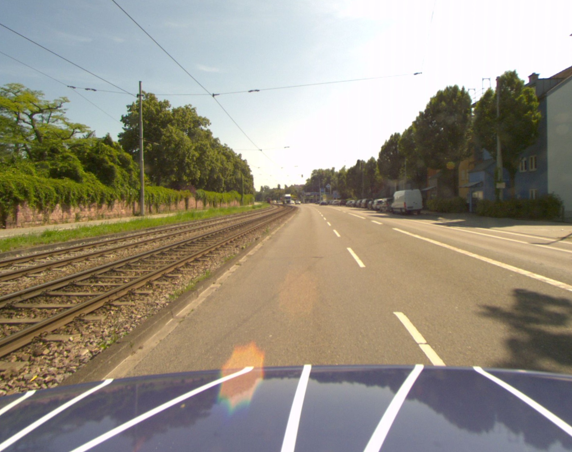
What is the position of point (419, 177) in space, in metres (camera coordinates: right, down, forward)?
(19.10, -6.89, 45.43)

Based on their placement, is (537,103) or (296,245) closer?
(296,245)

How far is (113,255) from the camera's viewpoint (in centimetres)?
1091

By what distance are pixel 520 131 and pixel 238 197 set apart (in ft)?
205

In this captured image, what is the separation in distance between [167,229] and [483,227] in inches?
725

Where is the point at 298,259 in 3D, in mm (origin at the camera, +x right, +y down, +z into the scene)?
(386, 912, 9260)

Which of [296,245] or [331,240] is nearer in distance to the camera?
[296,245]

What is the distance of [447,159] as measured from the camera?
32322mm

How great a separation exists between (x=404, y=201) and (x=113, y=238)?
2762cm

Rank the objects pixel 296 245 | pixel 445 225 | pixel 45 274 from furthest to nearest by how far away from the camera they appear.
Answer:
pixel 445 225 > pixel 296 245 > pixel 45 274

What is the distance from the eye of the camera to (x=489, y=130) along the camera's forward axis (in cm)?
2400

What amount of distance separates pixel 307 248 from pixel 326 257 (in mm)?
1598

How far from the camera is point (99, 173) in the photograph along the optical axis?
83.1 ft

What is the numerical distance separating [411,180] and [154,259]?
158ft

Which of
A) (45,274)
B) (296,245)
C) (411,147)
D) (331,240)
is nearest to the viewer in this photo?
(45,274)

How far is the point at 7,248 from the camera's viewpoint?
10642 mm

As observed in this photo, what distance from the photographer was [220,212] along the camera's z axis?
111 ft

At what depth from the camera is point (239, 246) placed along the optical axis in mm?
12390

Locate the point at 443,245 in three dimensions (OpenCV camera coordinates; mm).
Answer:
(5363, 653, 10910)

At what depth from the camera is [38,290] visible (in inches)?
276

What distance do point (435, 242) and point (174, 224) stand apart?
1562cm

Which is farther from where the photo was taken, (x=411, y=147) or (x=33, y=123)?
(x=411, y=147)

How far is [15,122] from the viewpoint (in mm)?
34521
